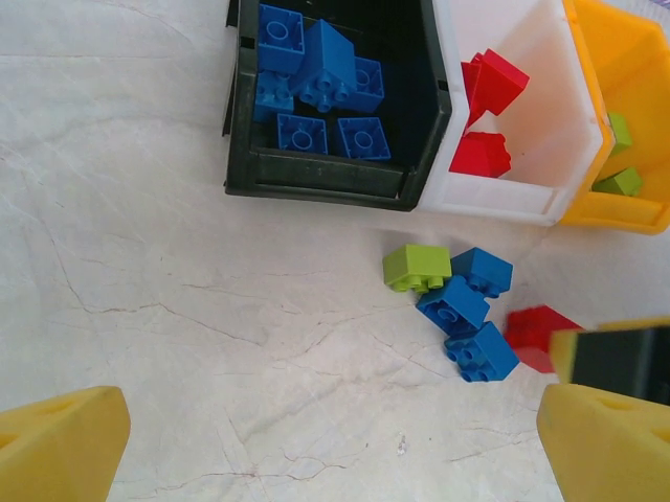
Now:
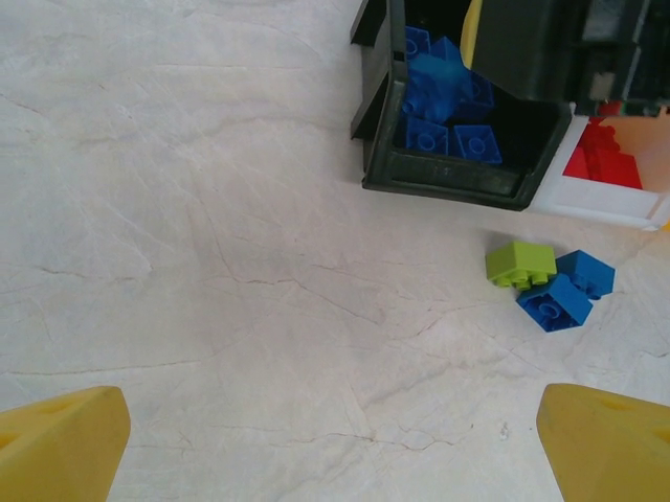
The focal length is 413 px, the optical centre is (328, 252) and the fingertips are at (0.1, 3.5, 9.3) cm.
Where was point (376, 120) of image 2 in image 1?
[230, 117]
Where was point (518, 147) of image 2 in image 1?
[407, 141]
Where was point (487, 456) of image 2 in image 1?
[383, 475]
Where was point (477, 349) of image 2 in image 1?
[373, 361]
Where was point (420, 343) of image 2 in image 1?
[308, 361]
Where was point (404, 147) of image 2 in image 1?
[274, 147]
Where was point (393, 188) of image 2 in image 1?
[260, 193]
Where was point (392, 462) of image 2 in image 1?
[276, 497]
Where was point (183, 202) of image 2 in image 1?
[17, 223]
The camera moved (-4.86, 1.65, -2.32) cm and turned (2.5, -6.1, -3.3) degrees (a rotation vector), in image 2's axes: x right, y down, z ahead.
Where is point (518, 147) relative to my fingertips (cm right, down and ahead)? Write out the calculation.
In image 1: (407, 141)
Lens distortion: small
Without the rotation = (407, 141) rotated by (-2.5, 6.1, 3.3) degrees = (459, 163)
Parallax in x = 459 − 518 = -59 px
Pixels from centre = 459 − 328 = 131 px
Depth = (focal length × move right − pixels from centre × move ahead) / parallax = (413 × (-4.86) − 131 × (-2.32)) / (-59) = (-2007.18 − (-303.92)) / (-59) = -1703.26 / (-59) = 28.9 cm
Right of the camera ≈ 13.5 cm
Down from the camera ≈ -7.4 cm
Offset = (right, down, depth) − fingertips = (13.5, -7.4, 28.9) − (0.1, 3.5, 9.3) = (13.4, -10.9, 19.6) cm
Between the fingers? no
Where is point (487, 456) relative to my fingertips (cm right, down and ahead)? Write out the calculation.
In image 1: (383, 475)
Lens distortion: small
Without the rotation = (383, 475) rotated by (-2.5, 6.1, 3.3) degrees = (416, 508)
Parallax in x = 416 − 487 = -71 px
Pixels from centre = 416 − 328 = 88 px
Depth = (focal length × move right − pixels from centre × move ahead) / parallax = (413 × (-4.86) − 88 × (-2.32)) / (-71) = (-2007.18 − (-204.16)) / (-71) = -1803.02 / (-71) = 25.4 cm
Right of the camera ≈ 9.9 cm
Down from the camera ≈ 12.7 cm
Offset = (right, down, depth) − fingertips = (9.9, 12.7, 25.4) − (0.1, 3.5, 9.3) = (9.8, 9.2, 16.1) cm
Between the fingers? no
